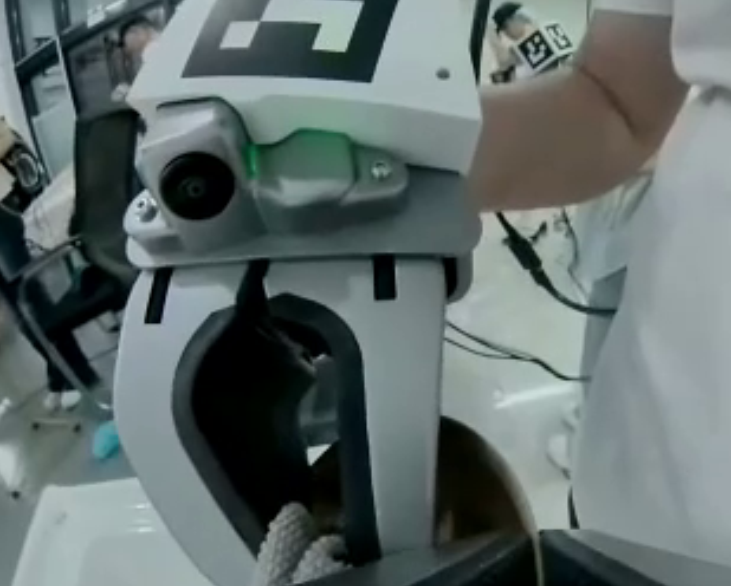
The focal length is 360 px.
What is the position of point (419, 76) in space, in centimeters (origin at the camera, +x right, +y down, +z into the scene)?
(1.1, -6.2, 9.9)

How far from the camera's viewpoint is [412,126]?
107mm

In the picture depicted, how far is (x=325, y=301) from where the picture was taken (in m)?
0.118

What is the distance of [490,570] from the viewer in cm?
5.5

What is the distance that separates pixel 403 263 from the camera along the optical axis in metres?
0.118

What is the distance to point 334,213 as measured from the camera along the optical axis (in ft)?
0.388

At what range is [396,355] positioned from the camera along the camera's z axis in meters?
0.109

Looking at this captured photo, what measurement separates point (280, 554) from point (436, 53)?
145 mm

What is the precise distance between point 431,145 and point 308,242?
0.049 meters

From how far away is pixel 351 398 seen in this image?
0.108m

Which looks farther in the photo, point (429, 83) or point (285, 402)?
point (285, 402)

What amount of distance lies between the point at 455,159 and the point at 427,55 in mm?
33

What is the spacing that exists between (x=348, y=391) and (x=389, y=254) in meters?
0.044

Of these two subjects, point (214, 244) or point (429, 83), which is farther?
point (214, 244)

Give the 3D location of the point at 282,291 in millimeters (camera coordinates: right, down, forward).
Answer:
(-26, -1, 122)

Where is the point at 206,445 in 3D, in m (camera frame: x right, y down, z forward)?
(-0.051, 0.044, 0.111)

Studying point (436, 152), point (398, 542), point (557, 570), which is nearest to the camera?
point (557, 570)

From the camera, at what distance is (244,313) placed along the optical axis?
123 millimetres

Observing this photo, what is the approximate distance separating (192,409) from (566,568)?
0.115 metres

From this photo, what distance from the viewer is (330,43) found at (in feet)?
0.335

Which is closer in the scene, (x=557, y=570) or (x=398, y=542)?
(x=557, y=570)

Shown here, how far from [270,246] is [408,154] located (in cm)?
5.2

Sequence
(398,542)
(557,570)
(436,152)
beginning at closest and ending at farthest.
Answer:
(557,570) → (398,542) → (436,152)
